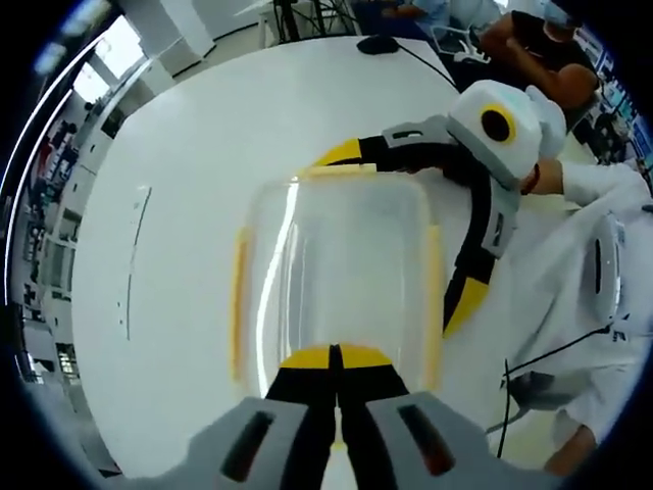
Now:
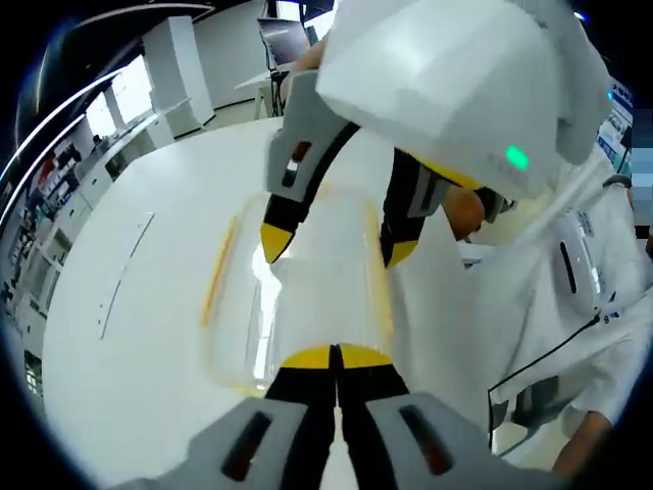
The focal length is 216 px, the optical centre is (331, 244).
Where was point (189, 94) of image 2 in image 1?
[182, 32]
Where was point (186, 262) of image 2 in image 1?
[196, 253]
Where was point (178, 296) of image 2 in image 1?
[195, 295]
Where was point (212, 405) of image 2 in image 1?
hidden
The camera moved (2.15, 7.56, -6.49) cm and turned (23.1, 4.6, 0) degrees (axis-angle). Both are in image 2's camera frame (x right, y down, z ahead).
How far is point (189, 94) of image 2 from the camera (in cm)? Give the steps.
In image 1: (182, 32)
Lens distortion: too large to triangulate
Depth ≈ 250.0 cm
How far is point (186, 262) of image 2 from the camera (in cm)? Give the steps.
In image 1: (196, 253)
Lens distortion: too large to triangulate
Depth ≈ 27.0 cm
